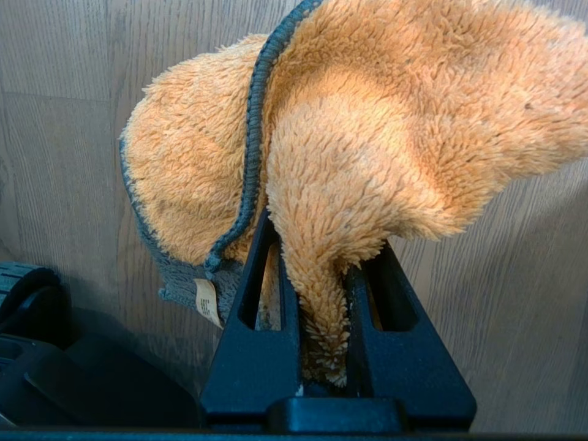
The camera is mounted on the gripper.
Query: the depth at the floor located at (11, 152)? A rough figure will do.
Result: Approximately 463 millimeters
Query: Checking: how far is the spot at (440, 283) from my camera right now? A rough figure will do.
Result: Approximately 486 millimeters
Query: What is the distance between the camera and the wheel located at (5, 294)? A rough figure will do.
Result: Approximately 405 millimeters
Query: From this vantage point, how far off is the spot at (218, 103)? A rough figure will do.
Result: Approximately 113 millimeters
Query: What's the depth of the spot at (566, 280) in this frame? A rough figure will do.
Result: Approximately 492 millimeters
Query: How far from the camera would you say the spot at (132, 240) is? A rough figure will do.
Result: Approximately 489 millimeters
